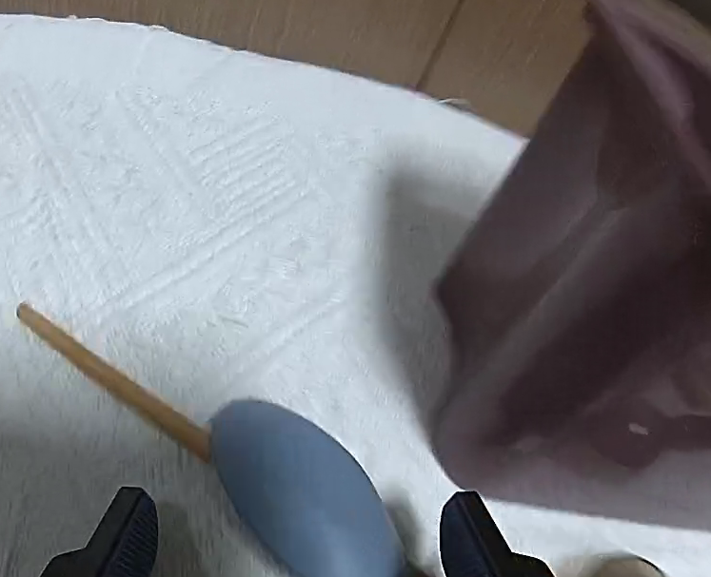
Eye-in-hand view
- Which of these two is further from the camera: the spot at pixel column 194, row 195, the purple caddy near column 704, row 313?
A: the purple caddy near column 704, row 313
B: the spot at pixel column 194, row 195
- B
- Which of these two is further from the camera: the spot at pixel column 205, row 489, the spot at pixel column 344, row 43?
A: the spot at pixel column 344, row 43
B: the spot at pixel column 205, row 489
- A
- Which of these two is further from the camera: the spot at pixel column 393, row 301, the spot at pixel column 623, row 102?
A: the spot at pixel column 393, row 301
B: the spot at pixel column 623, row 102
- A
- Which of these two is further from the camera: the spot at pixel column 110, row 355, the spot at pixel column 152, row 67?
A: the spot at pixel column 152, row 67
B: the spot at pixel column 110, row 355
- A
